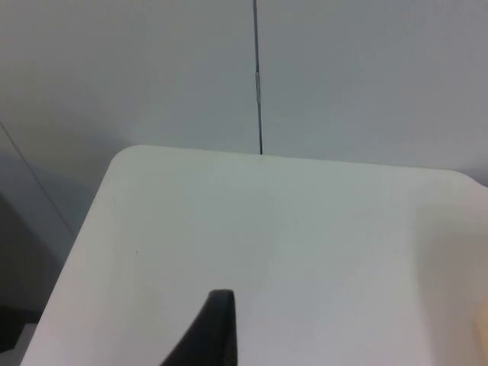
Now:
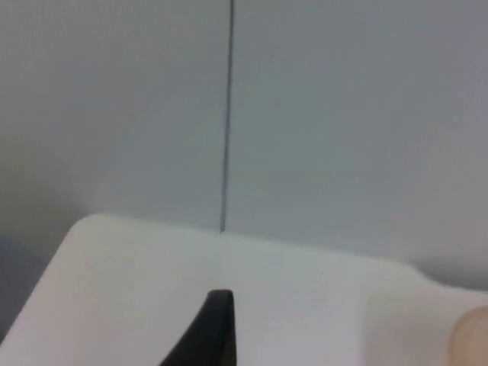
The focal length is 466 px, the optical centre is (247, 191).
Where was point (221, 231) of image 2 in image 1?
[260, 154]
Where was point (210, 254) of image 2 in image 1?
[250, 176]
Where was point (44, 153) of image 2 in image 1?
[75, 84]
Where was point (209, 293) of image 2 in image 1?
[252, 214]
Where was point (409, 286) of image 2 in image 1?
[461, 195]
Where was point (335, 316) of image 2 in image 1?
[383, 230]
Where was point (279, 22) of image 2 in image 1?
out of view
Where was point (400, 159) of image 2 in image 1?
[452, 56]
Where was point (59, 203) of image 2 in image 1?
[97, 136]
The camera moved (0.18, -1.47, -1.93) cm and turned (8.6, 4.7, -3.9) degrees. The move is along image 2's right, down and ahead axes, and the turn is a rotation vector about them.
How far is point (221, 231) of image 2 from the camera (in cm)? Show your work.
Same point in image 1: (260, 154)
Lens distortion: small
Without the rotation = (260, 154) rotated by (-8.6, -4.7, 3.9) degrees = (222, 224)
Parallax in y = 224 − 231 = -7 px, too small to triangulate
Depth by eye ≈ 69.6 cm
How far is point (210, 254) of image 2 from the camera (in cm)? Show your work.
Same point in image 1: (250, 176)
Lens distortion: small
Without the rotation = (250, 176) rotated by (-8.6, -4.7, 3.9) degrees = (210, 245)
Parallax in y = 245 − 254 = -9 px, too small to triangulate
Depth by eye ≈ 66.5 cm
